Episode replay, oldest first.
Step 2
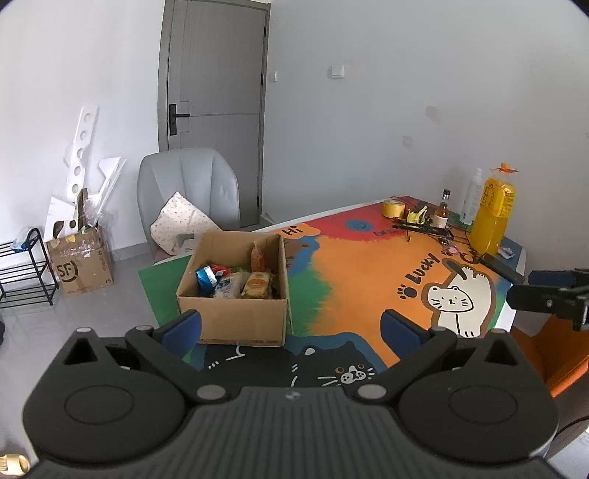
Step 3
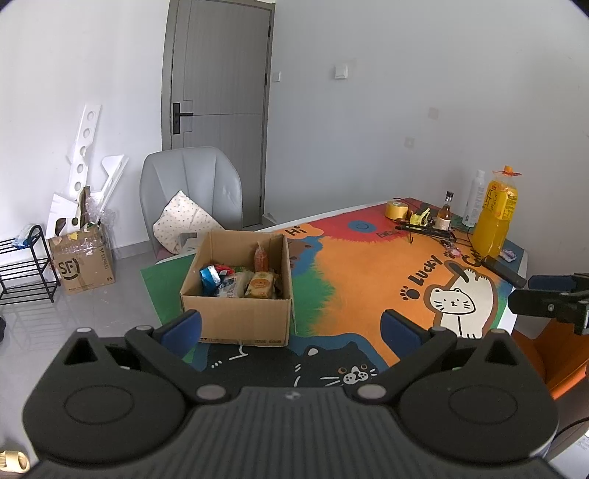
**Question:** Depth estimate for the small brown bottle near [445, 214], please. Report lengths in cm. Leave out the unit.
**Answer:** 83.7

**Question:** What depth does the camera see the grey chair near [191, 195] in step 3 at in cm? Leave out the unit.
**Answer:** 119.7

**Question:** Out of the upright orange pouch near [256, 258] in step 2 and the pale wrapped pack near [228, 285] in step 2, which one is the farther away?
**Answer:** upright orange pouch

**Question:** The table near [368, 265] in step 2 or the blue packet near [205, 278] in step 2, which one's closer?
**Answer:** blue packet

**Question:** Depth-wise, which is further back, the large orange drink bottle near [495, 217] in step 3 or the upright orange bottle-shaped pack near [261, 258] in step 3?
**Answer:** large orange drink bottle

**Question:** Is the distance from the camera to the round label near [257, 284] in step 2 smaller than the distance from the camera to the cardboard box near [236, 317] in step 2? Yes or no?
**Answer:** no

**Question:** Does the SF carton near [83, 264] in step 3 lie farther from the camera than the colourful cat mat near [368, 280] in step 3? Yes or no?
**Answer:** yes

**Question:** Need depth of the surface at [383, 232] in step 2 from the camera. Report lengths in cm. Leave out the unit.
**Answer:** 81.8

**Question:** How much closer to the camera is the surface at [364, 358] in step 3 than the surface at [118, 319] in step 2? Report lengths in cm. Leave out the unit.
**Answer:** 93.9

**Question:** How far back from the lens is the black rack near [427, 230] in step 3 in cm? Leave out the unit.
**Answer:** 82.9

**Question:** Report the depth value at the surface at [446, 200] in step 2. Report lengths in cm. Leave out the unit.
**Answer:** 82.6

